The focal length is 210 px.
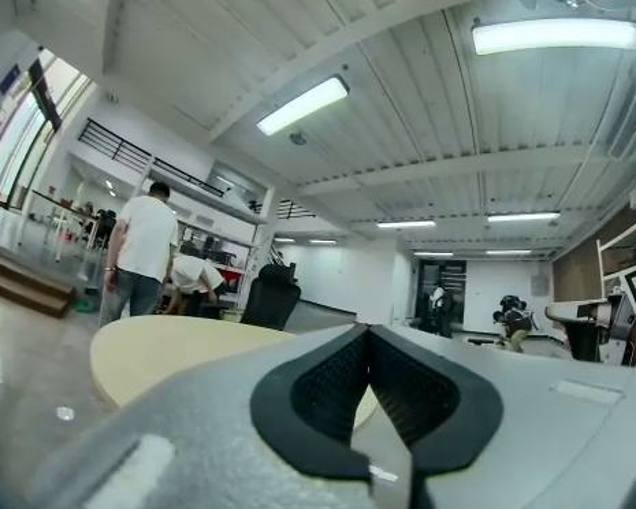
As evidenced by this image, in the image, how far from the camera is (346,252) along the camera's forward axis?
574.0 centimetres

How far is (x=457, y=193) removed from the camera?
283.5 cm

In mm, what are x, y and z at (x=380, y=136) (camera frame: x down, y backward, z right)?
(-1434, -2153, 722)

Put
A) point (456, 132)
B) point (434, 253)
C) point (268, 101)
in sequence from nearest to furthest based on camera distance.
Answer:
point (456, 132) < point (268, 101) < point (434, 253)

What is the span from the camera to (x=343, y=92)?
1.32 m

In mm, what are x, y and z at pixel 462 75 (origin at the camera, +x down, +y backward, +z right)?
(-1486, -1050, 1148)

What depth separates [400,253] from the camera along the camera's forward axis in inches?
199.90

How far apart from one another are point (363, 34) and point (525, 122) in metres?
1.84

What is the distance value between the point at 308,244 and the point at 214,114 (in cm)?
433.6

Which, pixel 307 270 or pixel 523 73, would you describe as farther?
pixel 307 270

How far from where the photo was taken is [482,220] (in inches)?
134.14

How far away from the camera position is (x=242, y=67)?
159.8 cm

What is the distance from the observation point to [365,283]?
17.467 ft

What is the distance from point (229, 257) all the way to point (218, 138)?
299.7 cm

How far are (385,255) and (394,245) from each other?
0.35 meters

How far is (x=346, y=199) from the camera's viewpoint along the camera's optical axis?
4186 mm

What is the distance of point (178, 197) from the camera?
6.55m

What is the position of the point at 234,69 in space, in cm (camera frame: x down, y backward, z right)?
(-184.7, -162.6, -97.2)

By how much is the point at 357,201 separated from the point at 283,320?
3.21 meters

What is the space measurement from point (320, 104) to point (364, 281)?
4.51 meters

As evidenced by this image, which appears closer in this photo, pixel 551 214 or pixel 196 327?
pixel 196 327

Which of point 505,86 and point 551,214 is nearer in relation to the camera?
point 505,86

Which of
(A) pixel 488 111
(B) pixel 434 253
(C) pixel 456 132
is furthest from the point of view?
(B) pixel 434 253
